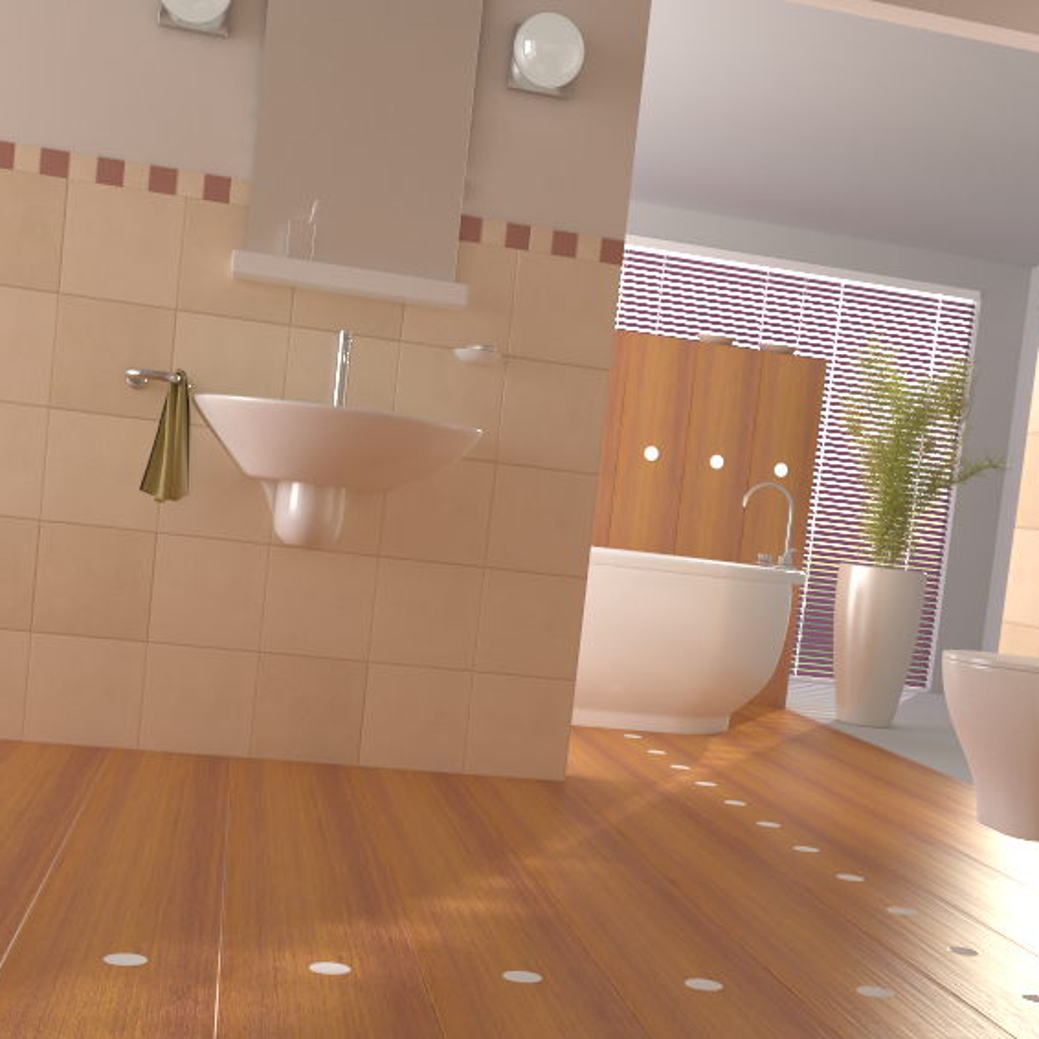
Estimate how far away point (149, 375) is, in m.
3.722
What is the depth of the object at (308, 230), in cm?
387.2
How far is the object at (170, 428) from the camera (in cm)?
376.4
